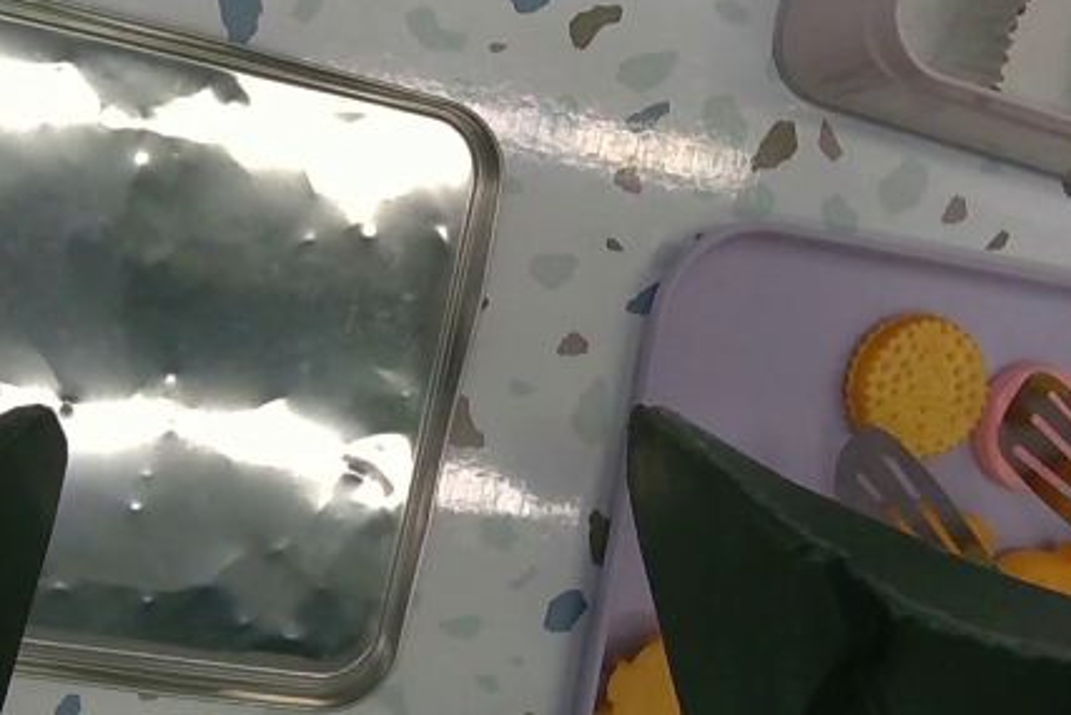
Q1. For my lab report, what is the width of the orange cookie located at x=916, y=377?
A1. Approx. 4.7cm

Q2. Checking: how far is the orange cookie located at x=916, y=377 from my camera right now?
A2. Approx. 31.8cm

